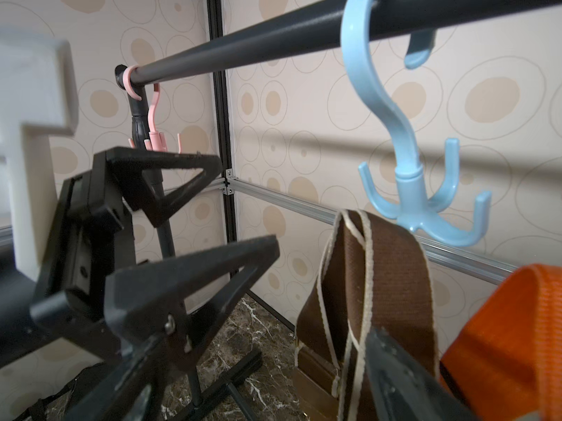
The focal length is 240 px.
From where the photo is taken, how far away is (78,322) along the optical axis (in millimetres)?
92

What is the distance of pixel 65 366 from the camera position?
621 millimetres

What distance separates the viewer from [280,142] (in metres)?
0.656

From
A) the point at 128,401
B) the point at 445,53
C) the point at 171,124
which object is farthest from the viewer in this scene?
the point at 171,124

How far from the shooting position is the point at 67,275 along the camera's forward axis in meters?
0.096

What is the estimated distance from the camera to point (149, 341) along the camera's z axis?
0.085m

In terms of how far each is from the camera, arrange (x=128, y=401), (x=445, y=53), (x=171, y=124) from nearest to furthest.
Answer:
1. (x=128, y=401)
2. (x=445, y=53)
3. (x=171, y=124)

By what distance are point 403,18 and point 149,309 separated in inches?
5.52

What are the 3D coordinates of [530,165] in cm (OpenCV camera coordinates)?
(35.1, -6.0, 35.4)

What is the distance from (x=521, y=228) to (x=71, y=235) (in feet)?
1.772

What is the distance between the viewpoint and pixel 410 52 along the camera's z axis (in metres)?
0.107

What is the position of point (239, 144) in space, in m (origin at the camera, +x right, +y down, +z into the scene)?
(-0.141, -0.206, 0.780)

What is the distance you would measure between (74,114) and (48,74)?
1.9cm

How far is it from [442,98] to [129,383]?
49.9 centimetres

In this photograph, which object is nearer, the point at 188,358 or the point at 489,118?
the point at 188,358

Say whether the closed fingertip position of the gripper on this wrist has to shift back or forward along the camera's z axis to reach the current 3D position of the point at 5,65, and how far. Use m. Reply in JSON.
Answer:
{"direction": "back", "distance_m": 0.026}

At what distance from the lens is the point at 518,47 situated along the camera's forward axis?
1.083ft

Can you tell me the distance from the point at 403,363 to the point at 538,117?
1.418 feet

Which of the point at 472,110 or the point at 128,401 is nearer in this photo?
the point at 128,401

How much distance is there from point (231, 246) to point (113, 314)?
0.171ft

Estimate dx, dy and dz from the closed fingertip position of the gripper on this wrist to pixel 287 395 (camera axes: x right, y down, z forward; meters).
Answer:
(0.020, 0.395, 0.514)

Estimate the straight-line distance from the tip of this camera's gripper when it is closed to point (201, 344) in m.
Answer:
0.048

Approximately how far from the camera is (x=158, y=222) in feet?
0.646

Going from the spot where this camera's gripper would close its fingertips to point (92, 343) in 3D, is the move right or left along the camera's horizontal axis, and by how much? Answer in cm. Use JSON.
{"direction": "left", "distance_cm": 7.9}

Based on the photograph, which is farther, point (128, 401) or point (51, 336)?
point (51, 336)

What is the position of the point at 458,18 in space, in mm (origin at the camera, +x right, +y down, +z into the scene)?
(61, -62, 85)

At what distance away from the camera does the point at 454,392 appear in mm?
144
